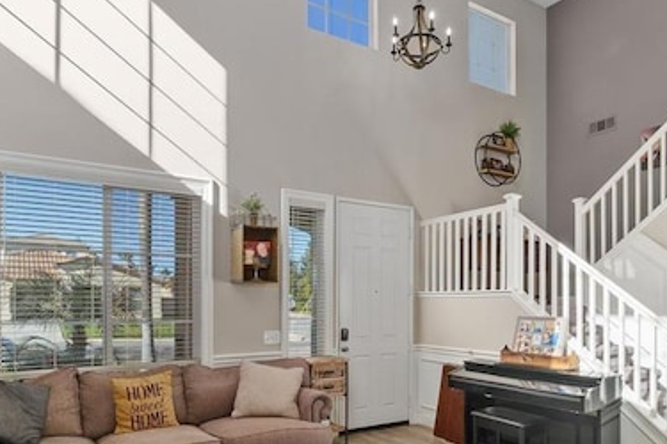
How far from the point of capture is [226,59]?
518 centimetres

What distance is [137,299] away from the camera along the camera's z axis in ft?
15.2

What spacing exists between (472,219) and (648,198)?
181cm

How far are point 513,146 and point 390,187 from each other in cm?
210

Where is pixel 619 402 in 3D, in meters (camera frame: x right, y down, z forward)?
(2.14, 1.35, 3.88)

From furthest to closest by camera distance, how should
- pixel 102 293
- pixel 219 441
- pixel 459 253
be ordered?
pixel 459 253
pixel 102 293
pixel 219 441

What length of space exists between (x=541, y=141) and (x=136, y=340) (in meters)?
5.66

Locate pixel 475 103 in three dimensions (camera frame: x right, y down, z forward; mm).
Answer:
(1772, -1449, 6780)

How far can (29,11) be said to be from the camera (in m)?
4.37

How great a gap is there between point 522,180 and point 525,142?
523 mm

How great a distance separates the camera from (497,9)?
281 inches

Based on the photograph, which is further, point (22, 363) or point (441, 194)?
point (441, 194)

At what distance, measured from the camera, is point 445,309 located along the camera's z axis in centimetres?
566

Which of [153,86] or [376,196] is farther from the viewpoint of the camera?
[376,196]

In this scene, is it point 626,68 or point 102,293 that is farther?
point 626,68

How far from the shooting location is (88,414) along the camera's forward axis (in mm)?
3942

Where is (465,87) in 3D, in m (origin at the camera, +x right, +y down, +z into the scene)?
(1.62, -1.62, 6.71)

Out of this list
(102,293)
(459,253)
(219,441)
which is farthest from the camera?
(459,253)

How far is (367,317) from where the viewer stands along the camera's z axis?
5.65 meters

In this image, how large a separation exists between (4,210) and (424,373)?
410 cm

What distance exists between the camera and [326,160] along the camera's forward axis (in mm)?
5631

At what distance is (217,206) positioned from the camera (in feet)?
16.4

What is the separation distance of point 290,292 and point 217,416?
137cm
